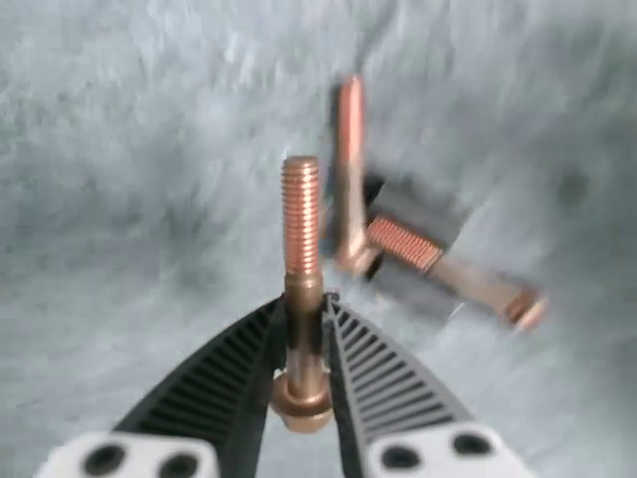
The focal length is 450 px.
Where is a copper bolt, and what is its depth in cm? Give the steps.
Location: (302, 402)
Opposite edges: (302, 156), (302, 431)
Size in pixels = 431 - 156 = 275 px
Physical size ≈ 7.3 cm
Distance = focal length · physical size / size in pixels = 450 · 7.3 / 275 = 11.9 cm
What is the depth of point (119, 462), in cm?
7.0
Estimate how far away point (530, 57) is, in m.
0.163
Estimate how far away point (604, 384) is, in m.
0.184
